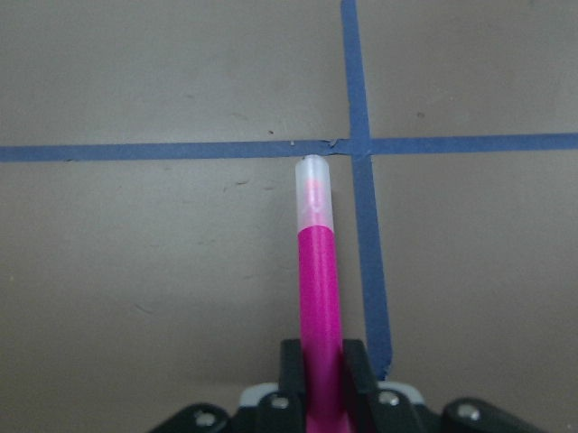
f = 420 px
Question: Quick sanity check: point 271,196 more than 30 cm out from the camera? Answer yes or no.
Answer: no

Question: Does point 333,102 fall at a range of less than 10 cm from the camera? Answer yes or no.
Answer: no

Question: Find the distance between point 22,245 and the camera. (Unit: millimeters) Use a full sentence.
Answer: The camera sees point 22,245 at a depth of 196 mm.

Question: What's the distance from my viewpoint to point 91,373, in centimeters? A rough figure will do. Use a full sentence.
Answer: Measured from the camera, point 91,373 is 17 cm away.

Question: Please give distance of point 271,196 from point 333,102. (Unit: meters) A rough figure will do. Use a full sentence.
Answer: The real-world distance between point 271,196 and point 333,102 is approximately 0.07 m.

